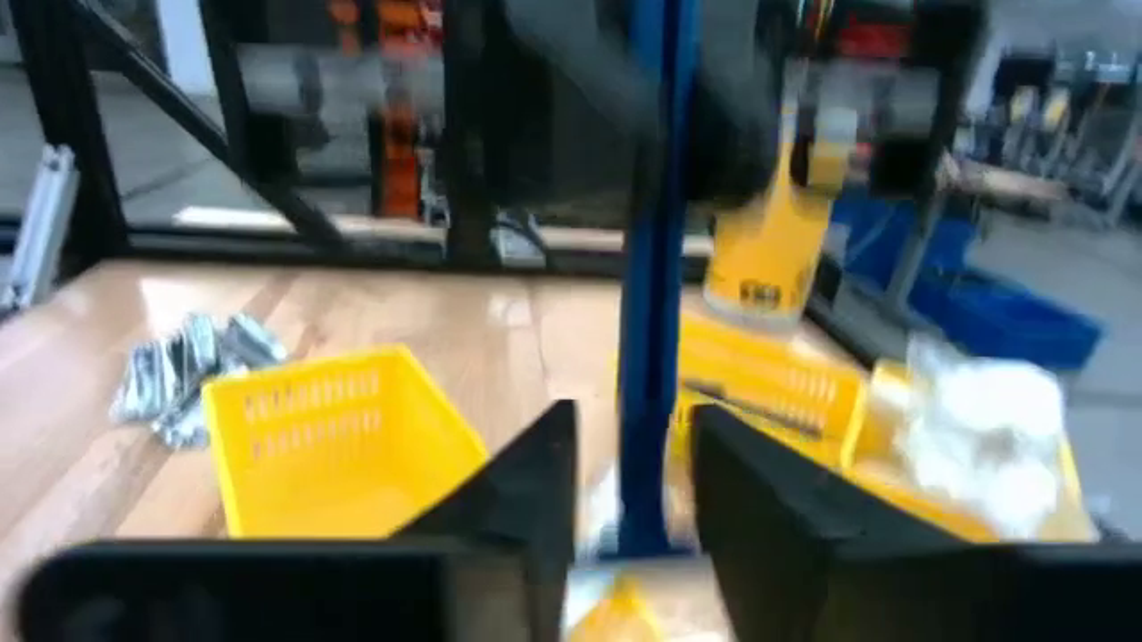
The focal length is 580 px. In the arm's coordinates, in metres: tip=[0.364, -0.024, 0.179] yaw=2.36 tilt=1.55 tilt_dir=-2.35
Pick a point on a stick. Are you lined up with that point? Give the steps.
Stick: at (652, 232)
Where the gripper would land if it went straight down: (630, 422)
Gap right in the picture ≈ -0.002 m
Gap up in the picture ≈ -0.005 m, after correcting for the viewing angle (in raw pixels, the point is above the landing spot)
Picture right, in the arm's axes = (cos(yaw), sin(yaw)) = (cos(2.36), sin(2.36)) = (-0.710, 0.704)
Picture up, in the arm's axes = (-sin(yaw), cos(yaw)) = (-0.704, -0.710)
Move = gap right × picture right + gap up × picture up = -0.002 × (-0.710, 0.704) + (-0.005) × (-0.704, -0.710) = (0.005, 0.002) m
Goal = tip + move = (0.364, -0.024) + (0.005, 0.002) = (0.369, -0.022) m
Length of the move = √(0.005² + 0.002²) = 0.005 m
Lined up (within 0.02 m)? 0.005 < 0.02, so yes
